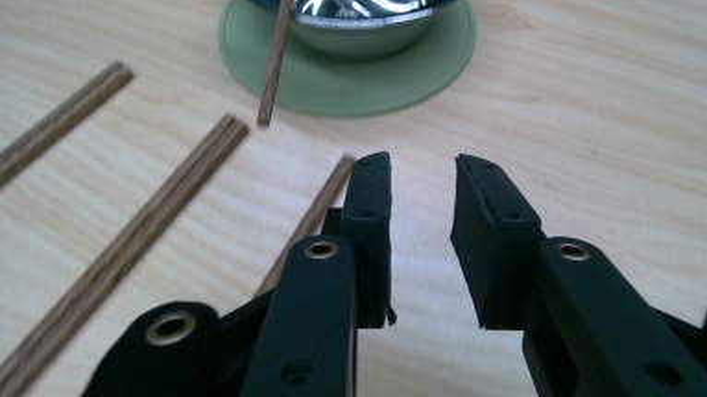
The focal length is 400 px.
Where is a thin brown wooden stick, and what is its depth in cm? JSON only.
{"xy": [50, 336], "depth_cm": 14.8}
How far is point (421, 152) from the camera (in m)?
0.203
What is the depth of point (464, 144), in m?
0.207
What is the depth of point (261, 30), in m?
0.246
